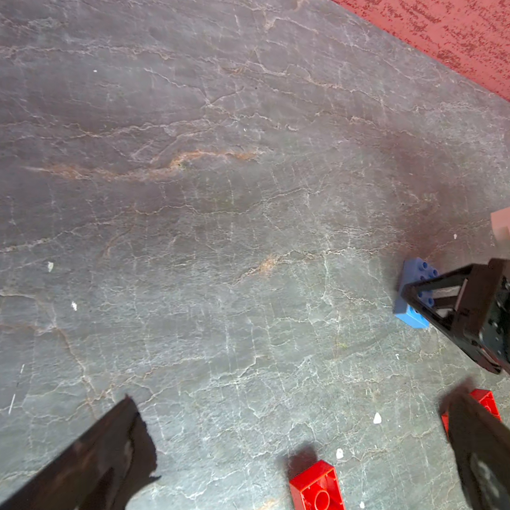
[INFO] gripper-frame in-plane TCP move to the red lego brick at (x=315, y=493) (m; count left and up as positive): (-0.01, -0.17)
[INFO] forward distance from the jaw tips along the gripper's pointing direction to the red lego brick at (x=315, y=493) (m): 0.06
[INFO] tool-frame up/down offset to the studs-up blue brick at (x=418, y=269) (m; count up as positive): -0.10
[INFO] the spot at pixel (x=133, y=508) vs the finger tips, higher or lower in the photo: lower
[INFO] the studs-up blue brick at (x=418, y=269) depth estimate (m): 0.35
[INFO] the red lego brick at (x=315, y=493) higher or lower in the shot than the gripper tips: lower
